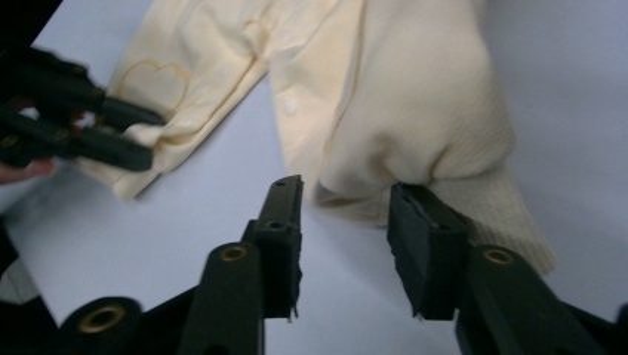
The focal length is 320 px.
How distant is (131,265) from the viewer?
0.716 feet

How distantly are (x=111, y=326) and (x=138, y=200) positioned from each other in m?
0.206

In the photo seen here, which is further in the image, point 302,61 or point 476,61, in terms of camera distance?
point 302,61

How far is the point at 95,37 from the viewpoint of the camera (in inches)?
13.77

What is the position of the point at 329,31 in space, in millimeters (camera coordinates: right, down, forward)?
(9, -78, 173)

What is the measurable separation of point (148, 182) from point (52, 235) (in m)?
0.120

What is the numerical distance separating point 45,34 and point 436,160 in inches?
21.12

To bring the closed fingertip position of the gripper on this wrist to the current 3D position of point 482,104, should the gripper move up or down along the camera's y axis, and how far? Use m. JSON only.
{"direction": "up", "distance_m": 0.024}

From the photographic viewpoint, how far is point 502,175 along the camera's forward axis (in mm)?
85

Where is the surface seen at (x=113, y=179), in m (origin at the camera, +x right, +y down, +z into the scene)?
(-0.146, 0.002, 0.234)

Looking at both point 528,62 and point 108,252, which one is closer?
point 528,62

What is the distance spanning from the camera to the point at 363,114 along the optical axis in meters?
0.088

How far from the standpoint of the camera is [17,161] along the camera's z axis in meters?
0.183

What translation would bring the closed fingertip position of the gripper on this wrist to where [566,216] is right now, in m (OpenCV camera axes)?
(0.088, 0.009, 0.010)

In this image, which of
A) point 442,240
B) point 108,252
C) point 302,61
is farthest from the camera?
point 108,252

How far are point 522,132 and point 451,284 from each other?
10.1 cm

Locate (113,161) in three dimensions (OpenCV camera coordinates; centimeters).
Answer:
(-12.8, -1.0, 20.5)

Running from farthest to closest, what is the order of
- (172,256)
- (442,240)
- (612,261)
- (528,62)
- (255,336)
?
(172,256), (528,62), (612,261), (442,240), (255,336)

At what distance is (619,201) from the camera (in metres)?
0.117

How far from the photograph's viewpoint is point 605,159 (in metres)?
0.123

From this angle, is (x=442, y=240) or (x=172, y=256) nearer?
(x=442, y=240)

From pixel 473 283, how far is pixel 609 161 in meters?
0.105

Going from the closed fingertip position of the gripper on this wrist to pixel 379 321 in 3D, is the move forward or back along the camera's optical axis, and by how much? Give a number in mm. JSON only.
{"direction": "forward", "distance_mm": 27}

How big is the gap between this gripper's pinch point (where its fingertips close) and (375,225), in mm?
49

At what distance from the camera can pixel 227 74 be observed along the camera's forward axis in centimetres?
21.9

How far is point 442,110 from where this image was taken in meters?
0.079

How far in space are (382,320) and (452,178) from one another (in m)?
0.082
